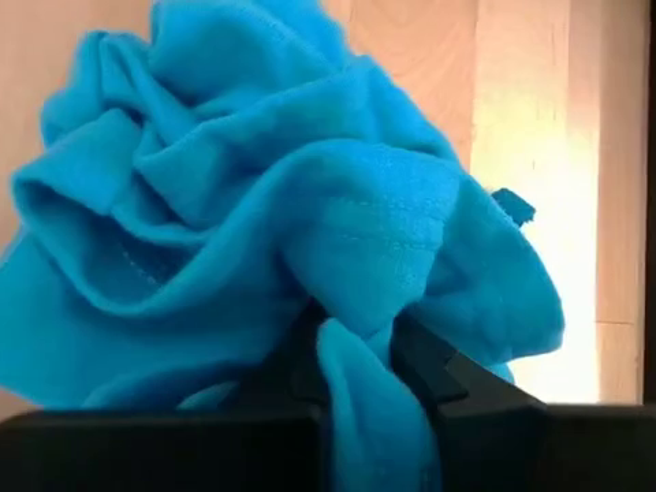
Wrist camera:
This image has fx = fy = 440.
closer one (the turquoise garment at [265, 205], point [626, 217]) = The turquoise garment at [265, 205]
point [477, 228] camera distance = 9.8 cm
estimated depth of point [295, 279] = 9.1 cm
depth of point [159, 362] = 8.6 cm
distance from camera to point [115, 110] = 9.2 cm
